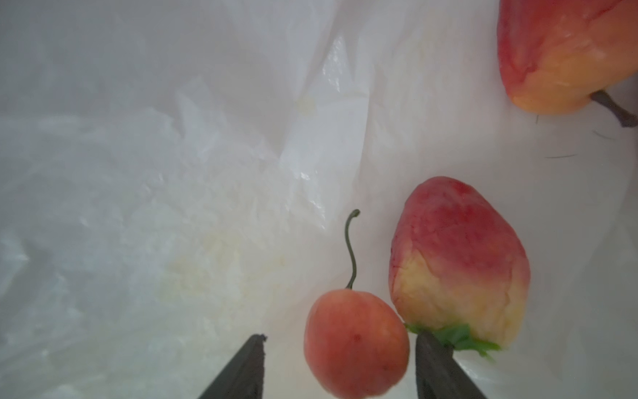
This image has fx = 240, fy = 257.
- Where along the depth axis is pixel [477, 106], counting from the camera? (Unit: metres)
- I'd estimate 0.140m.
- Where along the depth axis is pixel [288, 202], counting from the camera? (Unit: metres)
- I'd estimate 0.165m.
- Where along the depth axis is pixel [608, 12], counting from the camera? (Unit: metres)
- I'd estimate 0.089m.
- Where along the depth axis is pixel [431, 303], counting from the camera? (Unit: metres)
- I'd estimate 0.087m.
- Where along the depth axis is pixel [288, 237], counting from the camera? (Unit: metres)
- I'd estimate 0.164m.
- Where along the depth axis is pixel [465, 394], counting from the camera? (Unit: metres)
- I'd estimate 0.059m.
